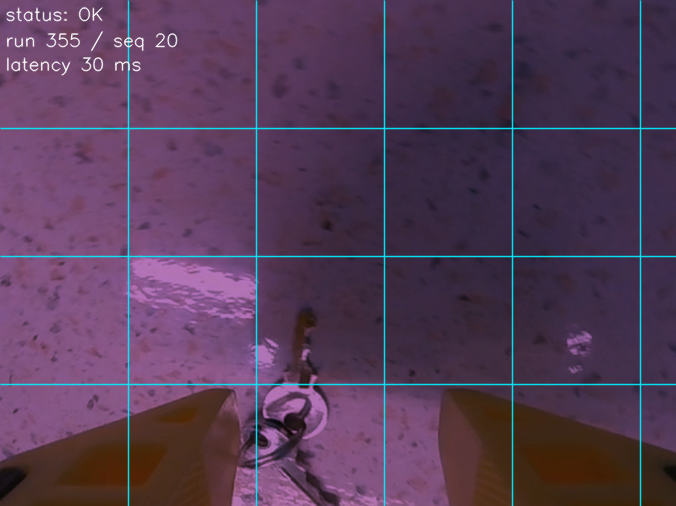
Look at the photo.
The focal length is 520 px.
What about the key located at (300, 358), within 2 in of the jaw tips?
yes

